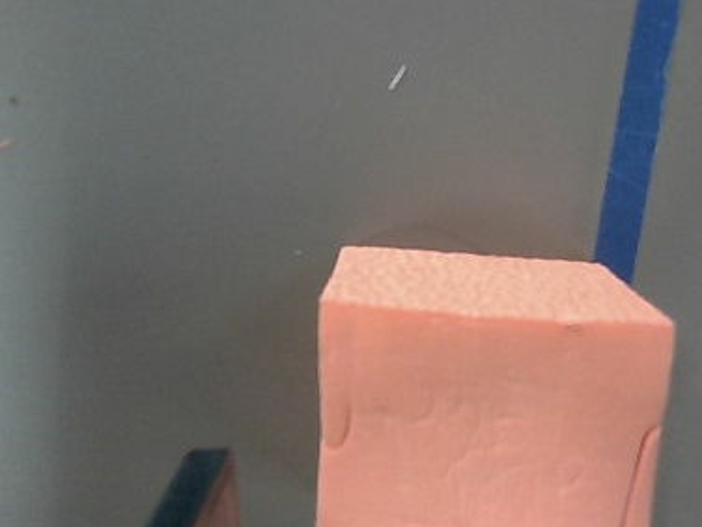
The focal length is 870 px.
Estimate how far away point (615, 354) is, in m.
0.143
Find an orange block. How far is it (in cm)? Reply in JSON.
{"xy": [495, 385], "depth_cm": 14.3}
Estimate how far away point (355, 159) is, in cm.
19.7
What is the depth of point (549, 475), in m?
0.145
